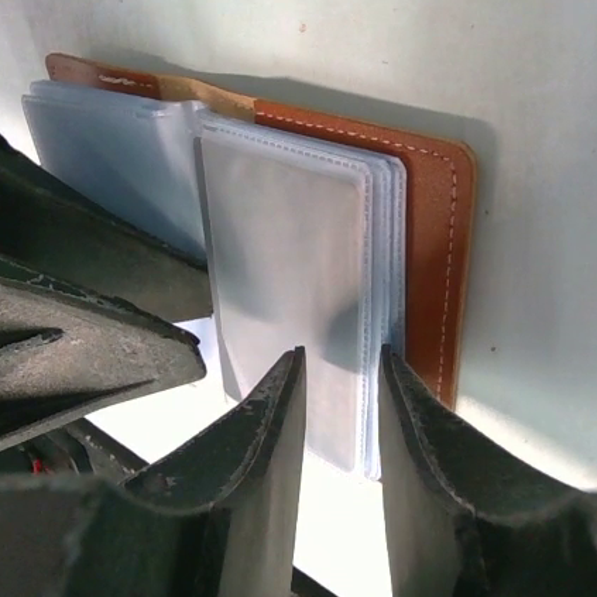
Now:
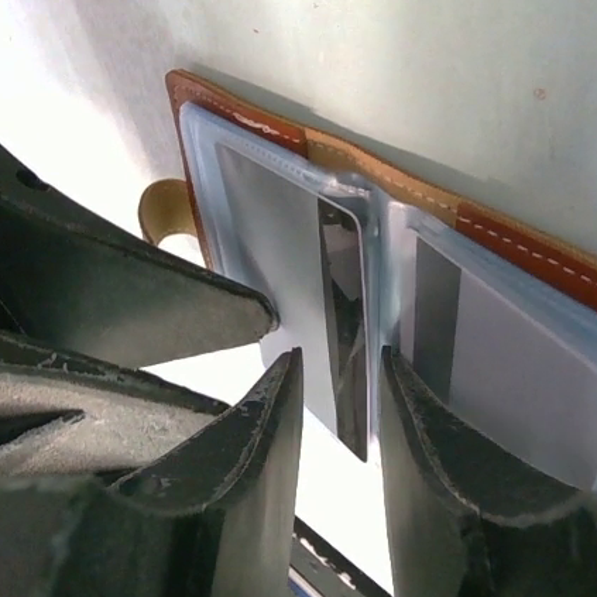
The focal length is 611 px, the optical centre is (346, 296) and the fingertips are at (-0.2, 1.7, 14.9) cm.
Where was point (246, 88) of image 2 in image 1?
[114, 50]
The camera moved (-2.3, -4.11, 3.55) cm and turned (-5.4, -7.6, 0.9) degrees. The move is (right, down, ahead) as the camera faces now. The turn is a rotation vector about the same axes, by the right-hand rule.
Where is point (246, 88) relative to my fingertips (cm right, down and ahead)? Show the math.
In image 1: (114, 50)
Lens distortion: small
With the camera's turn undone = (114, 50) rotated by (5.4, 7.6, -0.9) degrees = (191, -5)
Disparity in y = -5 - 88 = -93 px
Pixels from centre = -5 - 296 = -301 px
Depth = (focal length * move down - pixels from centre * move ahead) / disparity = (611 * (-4.11) - (-301) * 3.55) / (-93) = (-2511.21 - (-1068.55)) / (-93) = -1442.66 / (-93) = 15.5 cm
Right of the camera = (x - centre x) * depth / focal length = (246 - 346) * 15.5 / 611 = -2.5 cm
Down from the camera = (y - centre y) * depth / focal length = (88 - 296) * 15.5 / 611 = -5.3 cm
Offset = (right, down, depth) - fingertips = (-2.5, -5.3, 15.5) - (-0.2, 1.7, 14.9) = (-2.3, -7.0, 0.6) cm
Between the fingers? no
